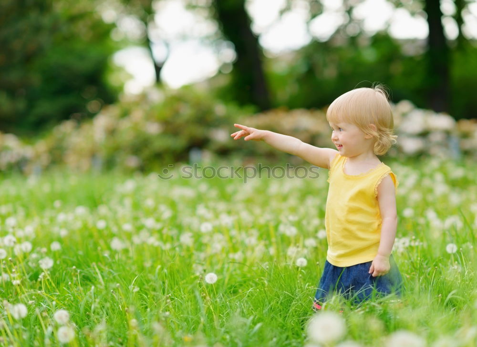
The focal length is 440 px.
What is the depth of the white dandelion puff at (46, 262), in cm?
268.3
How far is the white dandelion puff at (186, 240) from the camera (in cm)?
324.4
